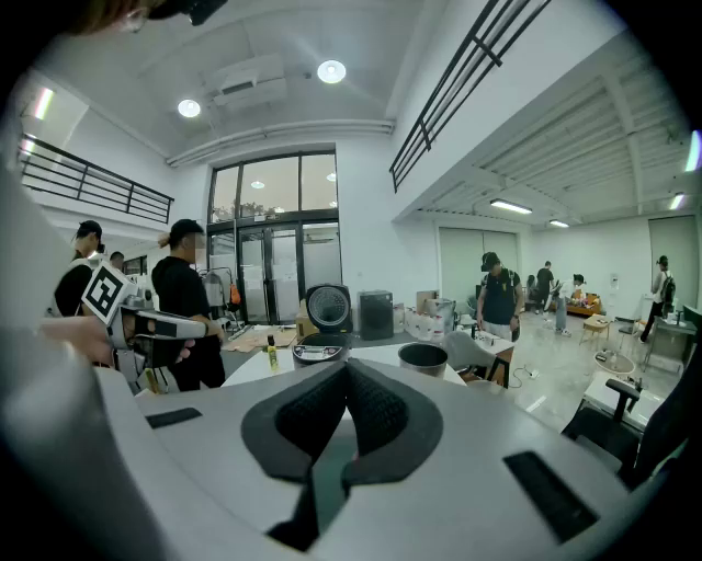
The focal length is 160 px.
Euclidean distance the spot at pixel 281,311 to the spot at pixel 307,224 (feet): 7.2
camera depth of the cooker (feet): 2.1
